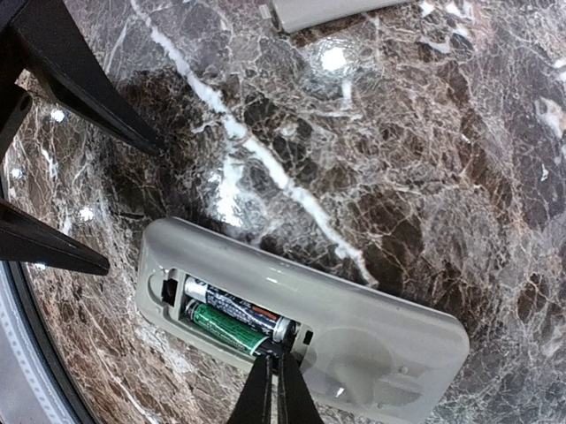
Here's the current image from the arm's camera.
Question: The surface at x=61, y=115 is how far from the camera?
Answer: About 15.4 cm

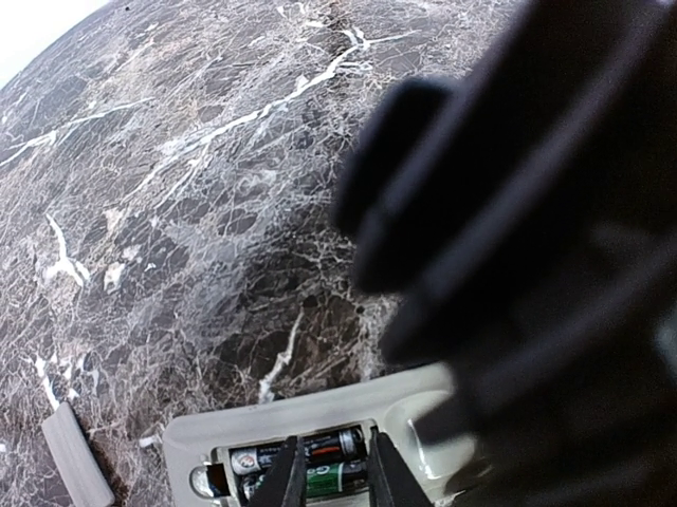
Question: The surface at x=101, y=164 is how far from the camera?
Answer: About 19.5 cm

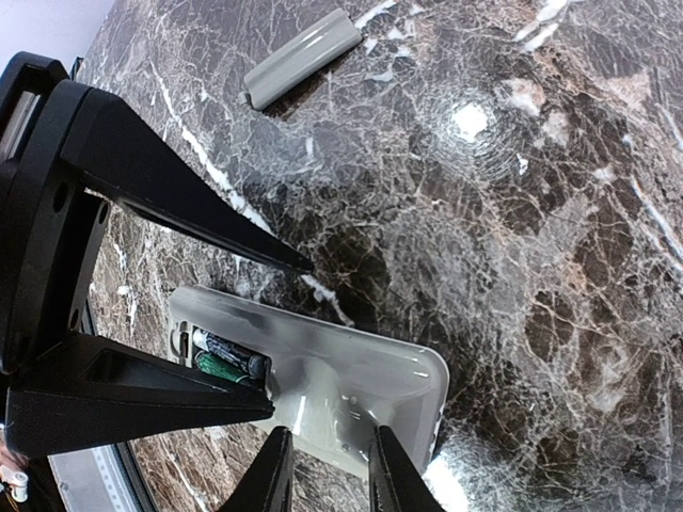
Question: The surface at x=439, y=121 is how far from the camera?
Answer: About 11.2 cm

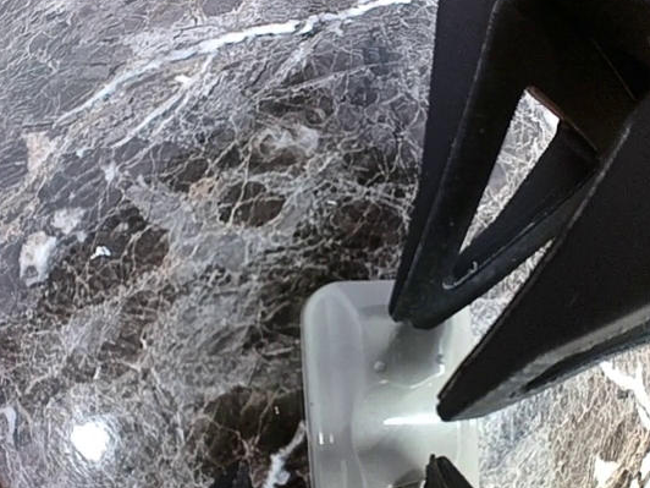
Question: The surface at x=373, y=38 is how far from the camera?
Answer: About 14.9 cm

